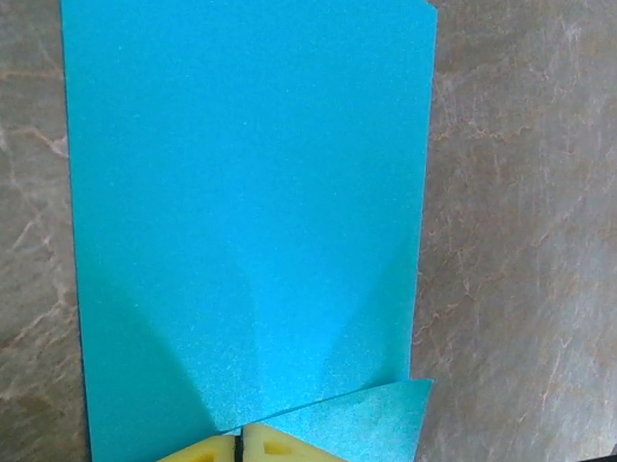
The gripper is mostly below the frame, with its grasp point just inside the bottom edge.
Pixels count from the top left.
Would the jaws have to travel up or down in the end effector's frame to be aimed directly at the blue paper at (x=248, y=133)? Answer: up
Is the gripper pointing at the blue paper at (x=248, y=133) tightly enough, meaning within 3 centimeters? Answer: no
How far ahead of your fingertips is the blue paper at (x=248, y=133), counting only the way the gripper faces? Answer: 2.3 centimeters
